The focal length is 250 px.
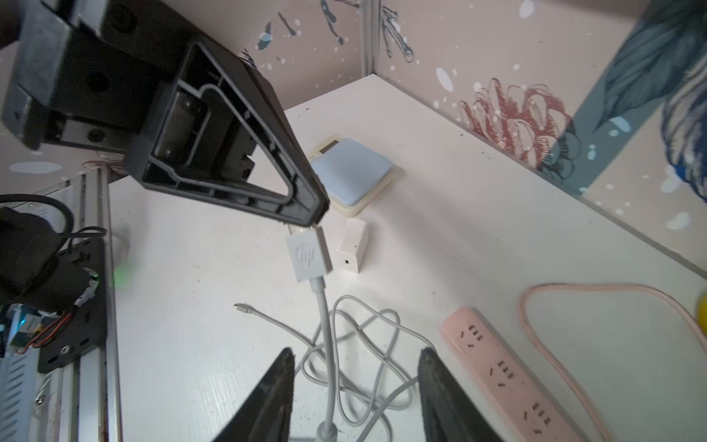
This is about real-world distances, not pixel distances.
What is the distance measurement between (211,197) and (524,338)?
1.225ft

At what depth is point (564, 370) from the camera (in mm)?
283

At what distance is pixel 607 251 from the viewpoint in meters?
0.37

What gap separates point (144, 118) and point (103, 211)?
0.55 m

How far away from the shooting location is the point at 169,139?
0.348ft

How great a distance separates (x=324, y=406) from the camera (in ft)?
0.93

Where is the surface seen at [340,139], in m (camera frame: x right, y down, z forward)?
(-0.033, -0.163, 0.545)

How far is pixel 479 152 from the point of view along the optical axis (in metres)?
0.52

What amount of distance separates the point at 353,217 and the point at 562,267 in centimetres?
32.2

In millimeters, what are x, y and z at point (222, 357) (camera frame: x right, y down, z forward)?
(-172, 168, 320)

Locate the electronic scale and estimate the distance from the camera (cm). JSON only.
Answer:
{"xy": [352, 172], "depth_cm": 45.5}

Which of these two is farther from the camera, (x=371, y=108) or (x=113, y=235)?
(x=371, y=108)

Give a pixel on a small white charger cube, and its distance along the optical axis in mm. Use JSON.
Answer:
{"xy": [353, 245], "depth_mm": 343}

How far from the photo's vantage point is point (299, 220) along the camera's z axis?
0.11 meters

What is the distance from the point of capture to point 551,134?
0.47m

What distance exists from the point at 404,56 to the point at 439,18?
132 mm

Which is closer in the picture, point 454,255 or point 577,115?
point 454,255

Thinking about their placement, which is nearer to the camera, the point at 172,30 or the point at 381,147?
the point at 172,30

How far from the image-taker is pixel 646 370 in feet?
0.93
